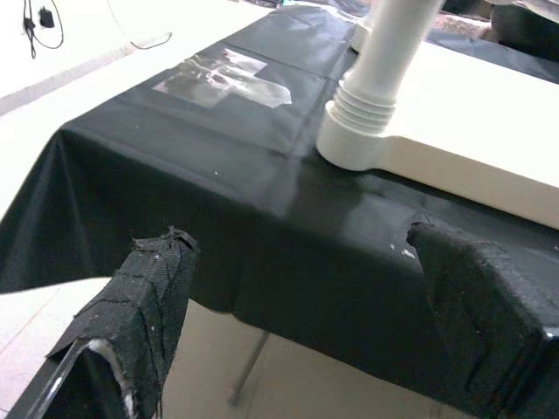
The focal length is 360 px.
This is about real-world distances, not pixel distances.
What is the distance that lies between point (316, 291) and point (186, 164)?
4.68 inches

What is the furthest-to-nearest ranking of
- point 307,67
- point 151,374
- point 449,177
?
point 307,67, point 449,177, point 151,374

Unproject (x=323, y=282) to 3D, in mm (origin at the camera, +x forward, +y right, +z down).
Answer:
(225, 27, 46)

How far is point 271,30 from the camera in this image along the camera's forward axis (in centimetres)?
48.2

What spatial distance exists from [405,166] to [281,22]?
0.365 m

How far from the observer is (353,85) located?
25.1cm

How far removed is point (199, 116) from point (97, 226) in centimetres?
11.3

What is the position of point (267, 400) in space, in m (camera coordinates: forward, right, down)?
(0.776, -0.029, 0.420)

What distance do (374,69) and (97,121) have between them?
192 millimetres

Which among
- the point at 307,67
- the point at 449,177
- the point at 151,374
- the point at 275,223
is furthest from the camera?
the point at 307,67

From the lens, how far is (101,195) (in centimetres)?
24.0

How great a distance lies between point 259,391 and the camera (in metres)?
0.783

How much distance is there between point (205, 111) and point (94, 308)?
0.245m

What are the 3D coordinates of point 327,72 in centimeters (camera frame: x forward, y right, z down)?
(41.9, 5.5, -16.5)

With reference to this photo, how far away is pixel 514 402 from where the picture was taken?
0.207 ft

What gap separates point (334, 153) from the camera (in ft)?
0.886

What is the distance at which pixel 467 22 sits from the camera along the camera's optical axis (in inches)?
33.61

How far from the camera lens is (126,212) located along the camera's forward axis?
0.794ft

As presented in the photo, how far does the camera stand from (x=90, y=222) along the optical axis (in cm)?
25.2

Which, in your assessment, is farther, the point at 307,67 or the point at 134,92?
the point at 307,67

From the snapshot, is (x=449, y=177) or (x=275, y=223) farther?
(x=449, y=177)

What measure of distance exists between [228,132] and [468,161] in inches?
7.36
